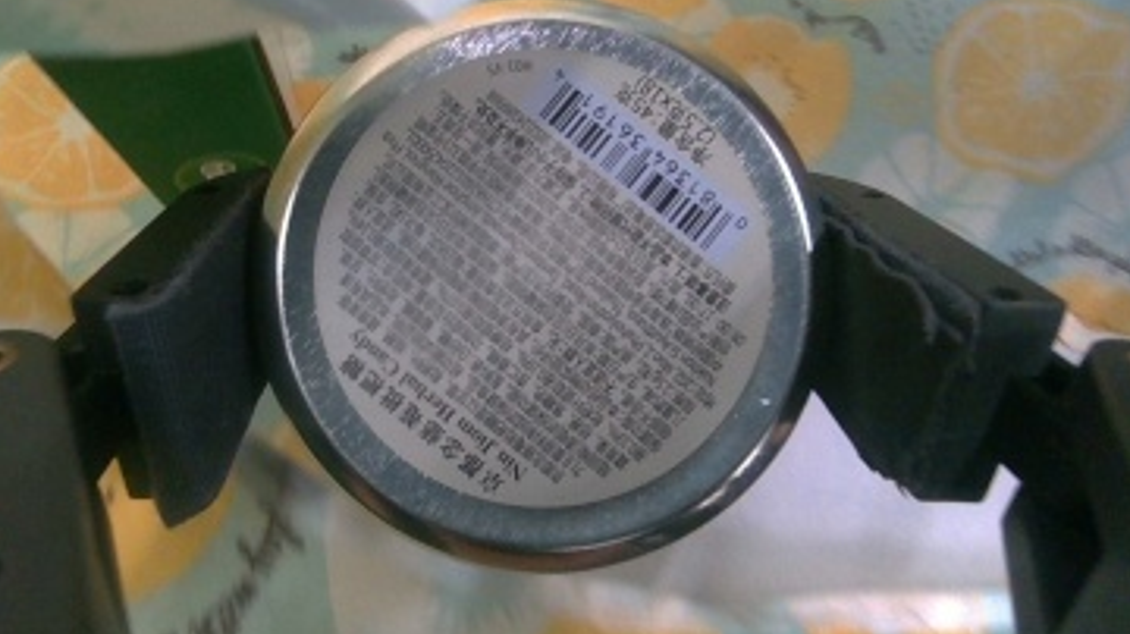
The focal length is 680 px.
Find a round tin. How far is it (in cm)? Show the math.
Location: (541, 205)
Opposite edges: (538, 1), (538, 566)
Span in the image = 566 − 1 = 565 px
Actual span ≈ 6.1 cm
Distance from the camera = focal length × actual span / span in the image = 680 × 6.1 / 565 = 7.3 cm
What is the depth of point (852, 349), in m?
0.084
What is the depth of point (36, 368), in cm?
6.8
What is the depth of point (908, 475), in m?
0.077
